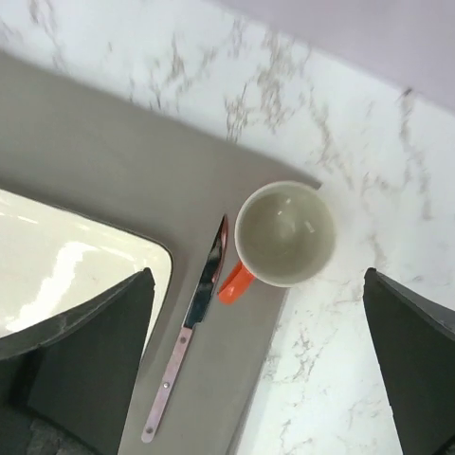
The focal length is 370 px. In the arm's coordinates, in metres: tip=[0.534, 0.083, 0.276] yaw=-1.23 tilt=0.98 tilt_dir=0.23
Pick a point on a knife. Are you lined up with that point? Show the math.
Knife: at (204, 291)
Where the gripper would land if lowered straight down: (228, 274)
Offset right in the image ≈ -0.019 m
Offset up in the image ≈ -0.018 m
Image right, in the arm's axes = (cos(yaw), sin(yaw)) = (cos(-1.23), sin(-1.23)) = (0.334, -0.942)
Image up, in the arm's axes = (-sin(yaw), cos(yaw)) = (0.942, 0.334)
Move = offset right × image right + offset up × image up = -0.019 × (0.334, -0.942) + (-0.018) × (0.942, 0.334) = (-0.023, 0.012) m
Goal = tip + move = (0.534, 0.083) + (-0.023, 0.012) = (0.511, 0.095) m
Distance to move = √((-0.023)² + 0.012²) = 0.026 m
Lined up (within 0.02 m)? 0.026 ≥ 0.02, so no
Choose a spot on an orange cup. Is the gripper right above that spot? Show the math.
Orange cup: at (284, 227)
Where the gripper would land if lowered straight down: (228, 274)
Offset right in the image ≈ 0.063 m
Offset up in the image ≈ 0.047 m
Image right, in the arm's axes = (cos(yaw), sin(yaw)) = (cos(-1.23), sin(-1.23)) = (0.334, -0.942)
Image up, in the arm's axes = (-sin(yaw), cos(yaw)) = (0.942, 0.334)
Move = offset right × image right + offset up × image up = 0.063 × (0.334, -0.942) + 0.047 × (0.942, 0.334) = (0.065, -0.044) m
Goal = tip + move = (0.534, 0.083) + (0.065, -0.044) = (0.599, 0.039) m
Distance to move = √(0.065² + (-0.044)²) = 0.078 m
Lined up (within 0.02 m)? 0.078 ≥ 0.02, so no
